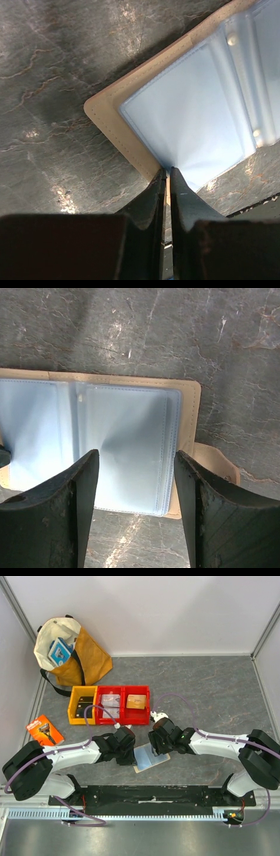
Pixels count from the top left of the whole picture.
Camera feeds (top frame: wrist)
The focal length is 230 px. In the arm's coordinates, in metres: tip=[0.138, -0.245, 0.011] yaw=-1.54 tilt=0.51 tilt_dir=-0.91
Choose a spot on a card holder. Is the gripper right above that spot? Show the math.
Card holder: at (107, 114)
Going straight down, the gripper lands at: (166, 172)
Offset right in the image ≈ -0.031 m
Offset up in the image ≈ 0.048 m
Image right, in the arm's axes = (cos(yaw), sin(yaw)) = (cos(-1.54), sin(-1.54)) = (0.031, -1.000)
Image up, in the arm's axes = (-sin(yaw), cos(yaw)) = (1.000, 0.031)
Move = offset right × image right + offset up × image up = -0.031 × (0.031, -1.000) + 0.048 × (1.000, 0.031) = (0.047, 0.032) m
Goal = tip + move = (0.138, -0.245) + (0.047, 0.032) = (0.185, -0.213) m
Length of the move = √(0.047² + 0.032²) = 0.057 m
Lined up (within 0.02 m)? 0.057 ≥ 0.02, so no
